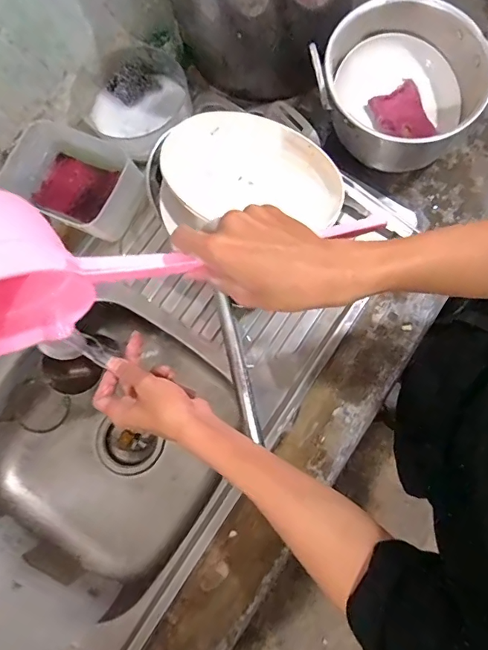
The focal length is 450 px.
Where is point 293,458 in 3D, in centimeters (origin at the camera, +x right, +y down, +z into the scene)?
(7.4, 17.6, 61.5)

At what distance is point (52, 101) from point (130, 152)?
12.9 centimetres

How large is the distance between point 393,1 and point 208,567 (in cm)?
77.6

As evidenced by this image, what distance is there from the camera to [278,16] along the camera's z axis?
1.761 ft

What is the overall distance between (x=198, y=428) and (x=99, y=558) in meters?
0.390

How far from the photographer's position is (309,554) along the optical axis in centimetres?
40.5

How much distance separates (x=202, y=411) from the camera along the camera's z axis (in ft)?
1.618

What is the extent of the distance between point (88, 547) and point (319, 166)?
0.646 metres

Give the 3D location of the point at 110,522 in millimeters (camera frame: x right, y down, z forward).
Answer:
(-192, 296, 751)

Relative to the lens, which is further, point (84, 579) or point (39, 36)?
point (84, 579)

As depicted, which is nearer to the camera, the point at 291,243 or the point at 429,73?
the point at 291,243

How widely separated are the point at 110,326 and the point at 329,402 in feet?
1.280

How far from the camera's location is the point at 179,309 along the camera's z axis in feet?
2.169

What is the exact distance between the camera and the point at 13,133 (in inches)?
24.76

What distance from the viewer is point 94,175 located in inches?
26.11

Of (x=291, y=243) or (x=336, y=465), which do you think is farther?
(x=336, y=465)

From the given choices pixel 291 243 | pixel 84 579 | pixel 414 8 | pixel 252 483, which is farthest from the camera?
pixel 84 579

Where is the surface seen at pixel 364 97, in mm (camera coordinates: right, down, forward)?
(178, -334, 604)

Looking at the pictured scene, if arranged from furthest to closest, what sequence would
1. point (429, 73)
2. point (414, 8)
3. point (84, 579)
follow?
1. point (84, 579)
2. point (429, 73)
3. point (414, 8)

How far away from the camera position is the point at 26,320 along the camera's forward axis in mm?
456

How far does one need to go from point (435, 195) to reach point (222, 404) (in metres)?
0.464

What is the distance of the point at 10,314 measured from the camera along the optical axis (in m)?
0.456

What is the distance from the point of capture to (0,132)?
0.617 meters
